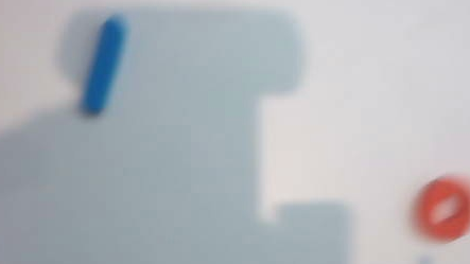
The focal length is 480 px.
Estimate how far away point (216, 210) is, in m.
0.179
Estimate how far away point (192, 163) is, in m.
0.176
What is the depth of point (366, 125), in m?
0.186
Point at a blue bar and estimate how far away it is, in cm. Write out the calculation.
Location: (114, 29)
Endpoints: (92, 113), (118, 16)
Apparent size = √((118 - 92)² + (113 - 16)²) = 100 px
Physical size ≈ 3.4 cm
Distance = focal length × physical size / apparent size = 480 × 3.4 / 100 = 16.3 cm
